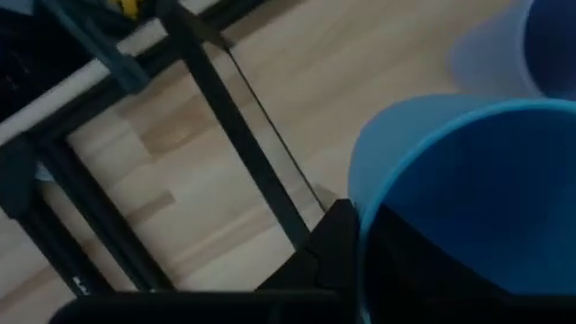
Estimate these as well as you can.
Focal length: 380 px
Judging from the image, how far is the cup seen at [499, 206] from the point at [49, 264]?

approx. 42.8 cm

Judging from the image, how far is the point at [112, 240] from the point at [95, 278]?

approx. 5.3 cm

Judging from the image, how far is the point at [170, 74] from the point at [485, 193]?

approx. 30.3 cm

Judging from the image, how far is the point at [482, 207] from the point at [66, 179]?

approx. 36.0 cm

